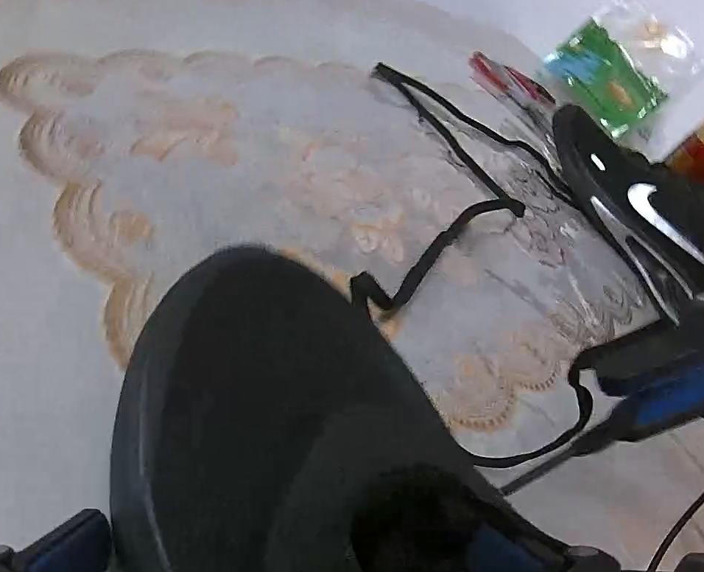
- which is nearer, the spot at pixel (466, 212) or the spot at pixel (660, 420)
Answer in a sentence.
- The spot at pixel (660, 420) is the nearer one.
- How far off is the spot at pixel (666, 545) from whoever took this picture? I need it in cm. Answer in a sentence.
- It's about 26.6cm away.
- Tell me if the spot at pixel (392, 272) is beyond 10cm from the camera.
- yes
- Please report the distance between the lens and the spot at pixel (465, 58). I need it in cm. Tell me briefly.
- 65.5cm, roughly.
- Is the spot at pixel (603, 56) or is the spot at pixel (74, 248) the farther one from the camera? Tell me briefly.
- the spot at pixel (603, 56)
